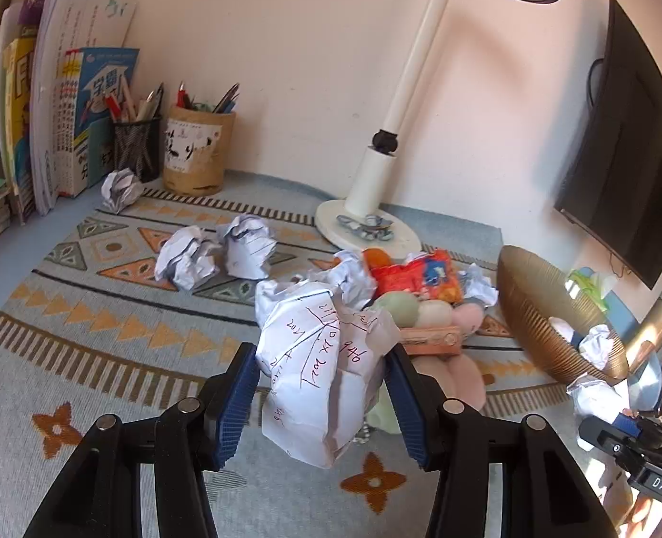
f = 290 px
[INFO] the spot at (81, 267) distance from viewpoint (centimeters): 20
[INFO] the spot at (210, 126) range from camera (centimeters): 32
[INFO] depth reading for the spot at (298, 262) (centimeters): 32
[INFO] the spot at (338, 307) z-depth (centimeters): 11
